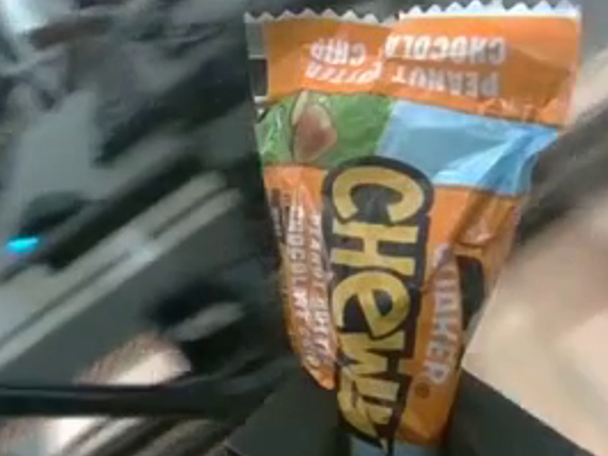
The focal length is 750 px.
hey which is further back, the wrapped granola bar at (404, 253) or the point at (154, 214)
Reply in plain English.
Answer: The point at (154, 214) is farther.
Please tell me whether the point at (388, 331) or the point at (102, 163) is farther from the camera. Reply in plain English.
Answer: The point at (102, 163) is deeper.
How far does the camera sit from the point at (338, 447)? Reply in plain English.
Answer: It's roughly 87 millimeters from the lens.
